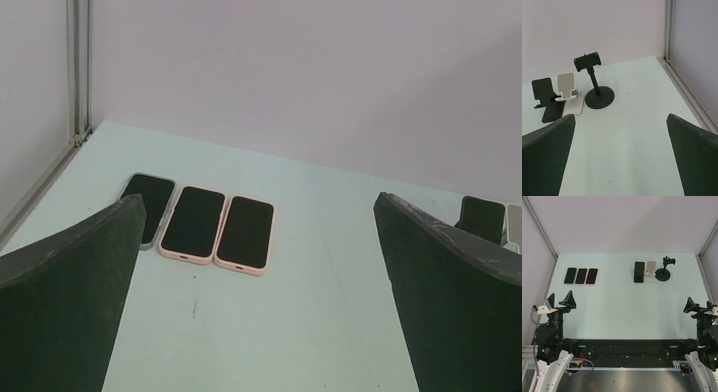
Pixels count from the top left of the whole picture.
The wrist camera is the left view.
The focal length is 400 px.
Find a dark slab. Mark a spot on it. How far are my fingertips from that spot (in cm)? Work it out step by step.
Where the fingertips would meet: at (258, 202), depth ~ 14.9 cm
Dark slab: at (482, 217), depth ~ 59.4 cm
Ahead = object depth - fingertip depth = 59.4 - 14.9 = 44.5 cm
Right of the fingertips ~ 33.1 cm
Down from the fingertips ~ 7.8 cm
Total distance = sqrt(ahead**2 + right**2 + down**2) = sqrt(44.5**2 + 33.1**2 + 7.8**2) = 56.0 cm
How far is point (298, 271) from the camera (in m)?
0.564
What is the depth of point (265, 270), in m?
0.545
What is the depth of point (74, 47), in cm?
67.8
